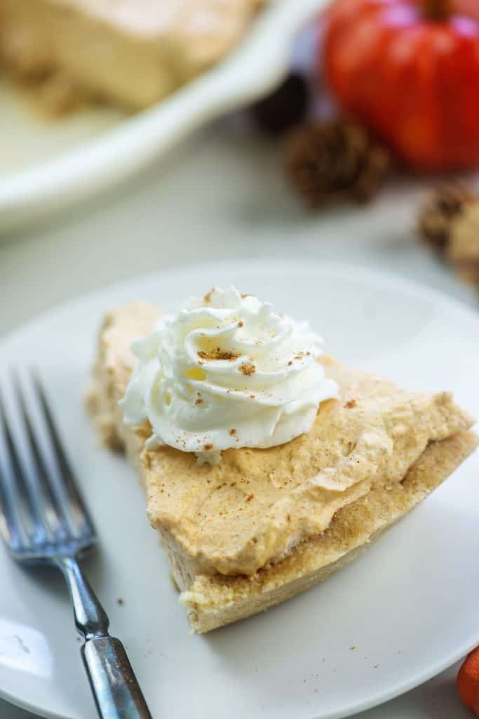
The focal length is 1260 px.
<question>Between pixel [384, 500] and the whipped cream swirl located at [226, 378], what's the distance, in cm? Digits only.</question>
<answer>5.0</answer>
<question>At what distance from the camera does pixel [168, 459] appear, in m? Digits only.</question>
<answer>0.316</answer>
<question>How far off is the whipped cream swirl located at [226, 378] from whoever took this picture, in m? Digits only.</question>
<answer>0.314</answer>
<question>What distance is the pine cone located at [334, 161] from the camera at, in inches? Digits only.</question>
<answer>18.1</answer>
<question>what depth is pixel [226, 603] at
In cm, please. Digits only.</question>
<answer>29.3</answer>
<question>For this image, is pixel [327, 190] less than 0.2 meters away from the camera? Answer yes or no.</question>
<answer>No</answer>
